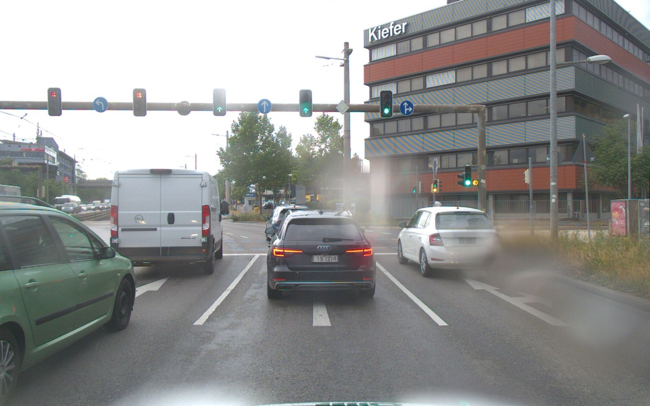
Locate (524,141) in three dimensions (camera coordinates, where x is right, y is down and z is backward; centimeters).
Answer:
(1730, -491, -4863)

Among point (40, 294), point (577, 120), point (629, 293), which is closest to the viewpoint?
point (40, 294)

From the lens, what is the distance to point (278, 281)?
8006 millimetres

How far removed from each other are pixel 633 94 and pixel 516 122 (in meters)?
17.8

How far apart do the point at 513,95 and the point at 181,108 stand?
3597cm

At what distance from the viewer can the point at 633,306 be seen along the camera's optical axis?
823cm

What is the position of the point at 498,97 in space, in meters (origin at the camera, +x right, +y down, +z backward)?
(15.46, -8.95, -50.40)

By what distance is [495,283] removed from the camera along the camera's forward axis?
11.0 meters

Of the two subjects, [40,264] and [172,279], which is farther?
[172,279]

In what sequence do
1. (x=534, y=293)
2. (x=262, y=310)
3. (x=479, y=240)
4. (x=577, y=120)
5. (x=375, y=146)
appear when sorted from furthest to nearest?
(x=375, y=146) > (x=577, y=120) > (x=479, y=240) > (x=534, y=293) > (x=262, y=310)

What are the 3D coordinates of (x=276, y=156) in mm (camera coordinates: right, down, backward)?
(-5207, -3990, -53162)

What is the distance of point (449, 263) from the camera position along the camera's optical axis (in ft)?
36.5

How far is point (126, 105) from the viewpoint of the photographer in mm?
21760

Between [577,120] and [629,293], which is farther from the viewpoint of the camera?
[577,120]

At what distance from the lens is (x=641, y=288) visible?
350 inches

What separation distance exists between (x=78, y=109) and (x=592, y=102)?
44391mm

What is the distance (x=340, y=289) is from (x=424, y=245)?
4220mm

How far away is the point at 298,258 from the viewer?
8053 mm

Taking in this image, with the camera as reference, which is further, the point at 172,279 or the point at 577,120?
the point at 577,120

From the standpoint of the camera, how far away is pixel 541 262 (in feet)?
41.9

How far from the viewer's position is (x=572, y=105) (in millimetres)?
46376

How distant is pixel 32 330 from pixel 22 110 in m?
20.3

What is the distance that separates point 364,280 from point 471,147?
46.5 metres
